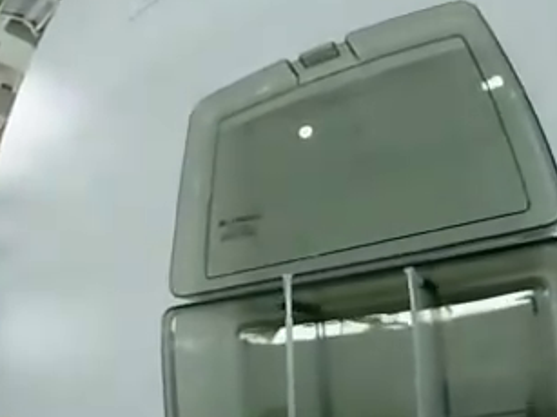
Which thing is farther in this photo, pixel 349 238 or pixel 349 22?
pixel 349 22

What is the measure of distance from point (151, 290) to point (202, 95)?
144mm

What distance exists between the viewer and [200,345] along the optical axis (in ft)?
0.54

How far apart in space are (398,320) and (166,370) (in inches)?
4.04

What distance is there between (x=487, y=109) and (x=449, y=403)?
116mm

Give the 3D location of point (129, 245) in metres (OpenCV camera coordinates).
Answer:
(-0.109, 0.025, 0.265)

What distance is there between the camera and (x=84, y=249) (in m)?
0.30

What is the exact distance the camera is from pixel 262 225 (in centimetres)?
16.8

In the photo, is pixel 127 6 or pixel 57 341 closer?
pixel 57 341

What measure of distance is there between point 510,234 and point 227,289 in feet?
0.37

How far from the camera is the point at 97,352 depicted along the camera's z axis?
25.5 cm

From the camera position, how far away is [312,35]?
233 millimetres

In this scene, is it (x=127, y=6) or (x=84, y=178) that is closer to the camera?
(x=84, y=178)

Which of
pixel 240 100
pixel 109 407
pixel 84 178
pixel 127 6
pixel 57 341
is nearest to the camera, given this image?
pixel 240 100

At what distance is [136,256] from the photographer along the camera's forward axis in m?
0.26

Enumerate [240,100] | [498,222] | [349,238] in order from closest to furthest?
[498,222], [349,238], [240,100]

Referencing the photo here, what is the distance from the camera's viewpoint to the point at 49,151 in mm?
429

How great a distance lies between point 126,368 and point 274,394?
0.12m

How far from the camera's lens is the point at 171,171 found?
26.2 cm

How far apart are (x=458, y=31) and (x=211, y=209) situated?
0.14m

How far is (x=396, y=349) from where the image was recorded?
145 millimetres

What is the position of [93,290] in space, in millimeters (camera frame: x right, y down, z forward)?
(-149, 62, 278)

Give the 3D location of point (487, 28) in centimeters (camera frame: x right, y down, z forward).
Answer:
(8.8, -8.2, 13.6)
